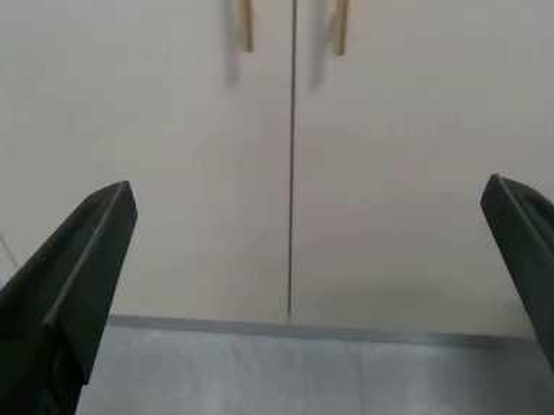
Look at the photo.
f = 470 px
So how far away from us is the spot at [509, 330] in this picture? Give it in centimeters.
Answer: 68.1 centimeters
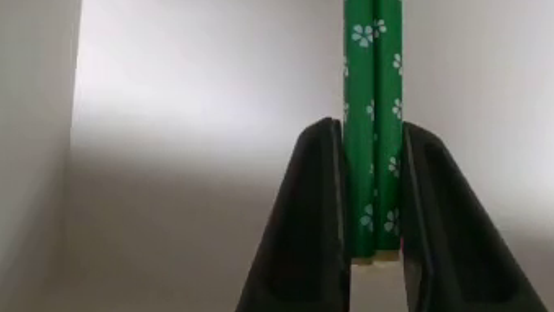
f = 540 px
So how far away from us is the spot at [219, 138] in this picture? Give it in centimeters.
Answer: 24.2 centimeters
